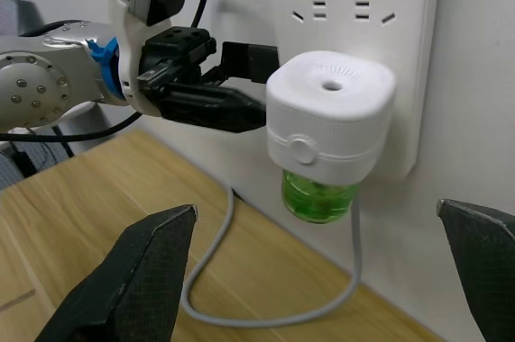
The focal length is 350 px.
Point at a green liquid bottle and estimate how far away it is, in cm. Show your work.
Position in the image: (316, 203)
Edges: (282, 193), (349, 206)
Size in the image = √((349 - 282)² + (206 - 193)²) = 68 px
Actual size ≈ 3.8 cm
Distance from the camera = focal length × actual size / size in the image = 350 × 3.8 / 68 = 19.6 cm
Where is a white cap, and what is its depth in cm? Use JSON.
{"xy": [329, 107], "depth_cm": 14.4}
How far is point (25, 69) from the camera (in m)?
0.223
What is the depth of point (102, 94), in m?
0.257
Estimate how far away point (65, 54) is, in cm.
23.2
